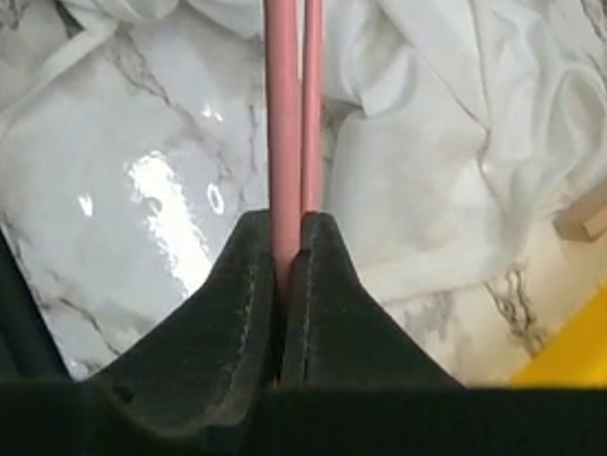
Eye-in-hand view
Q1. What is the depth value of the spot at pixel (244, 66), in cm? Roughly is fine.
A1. 38

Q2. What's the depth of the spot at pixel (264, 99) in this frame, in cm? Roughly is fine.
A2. 38

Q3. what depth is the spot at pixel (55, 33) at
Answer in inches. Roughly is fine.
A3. 14

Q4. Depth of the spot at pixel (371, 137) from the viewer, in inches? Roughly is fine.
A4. 15

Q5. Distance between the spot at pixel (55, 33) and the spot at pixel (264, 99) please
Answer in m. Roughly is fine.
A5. 0.09

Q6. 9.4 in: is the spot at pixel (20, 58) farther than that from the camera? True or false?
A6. True

